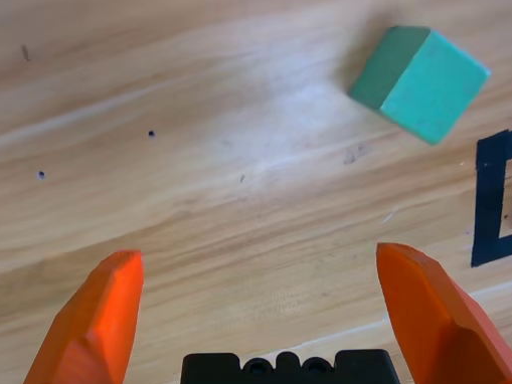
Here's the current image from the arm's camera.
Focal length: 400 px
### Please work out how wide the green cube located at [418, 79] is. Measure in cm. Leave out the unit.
6

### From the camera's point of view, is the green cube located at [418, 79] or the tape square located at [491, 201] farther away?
tape square

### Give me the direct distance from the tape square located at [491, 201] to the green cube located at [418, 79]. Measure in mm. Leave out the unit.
136

